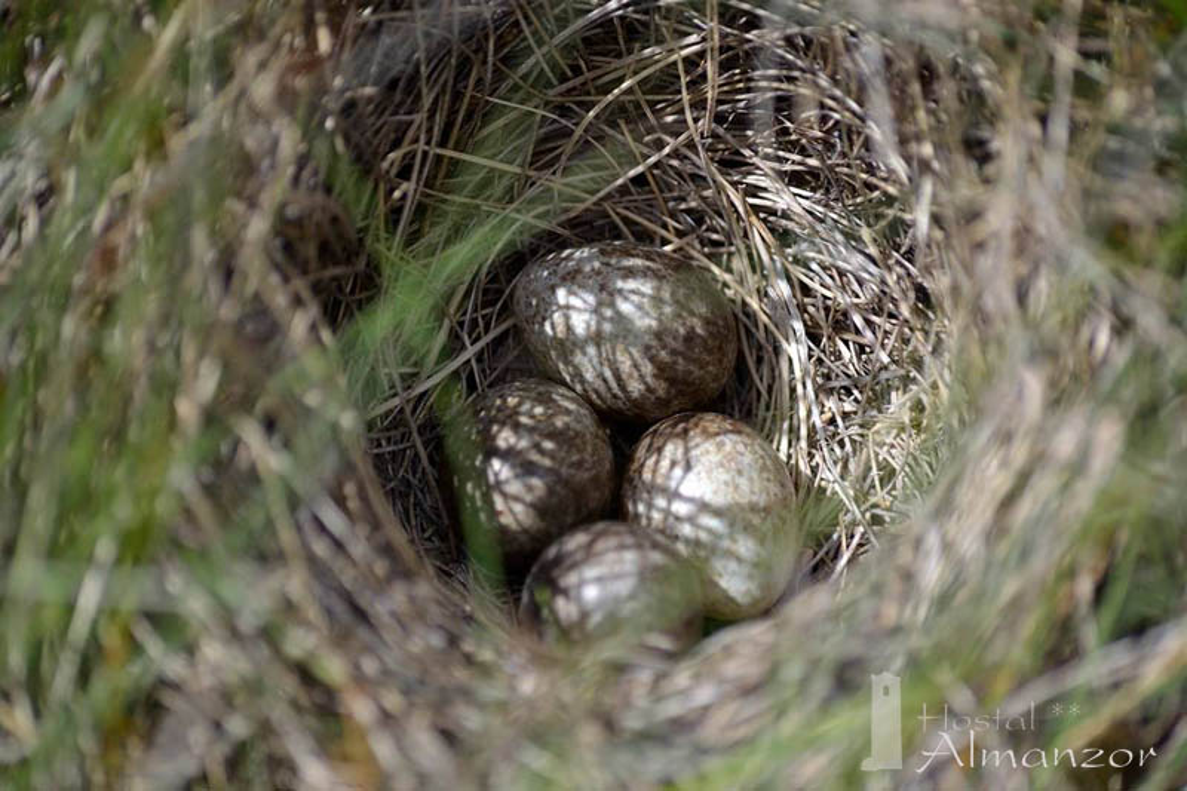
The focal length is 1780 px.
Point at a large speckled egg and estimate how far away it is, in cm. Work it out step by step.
Pixel: (626, 328)
Edge pixels: (517, 290), (730, 364)
Size in pixels = sqrt((730 - 517)^2 + (364 - 290)^2) = 225 px
Physical size: about 2.1 cm
Distance = focal length * physical size / size in pixels = 1780 * 2.1 / 225 = 16.6 cm
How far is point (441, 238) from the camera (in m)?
0.17
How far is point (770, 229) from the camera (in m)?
0.17
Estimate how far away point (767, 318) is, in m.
0.17
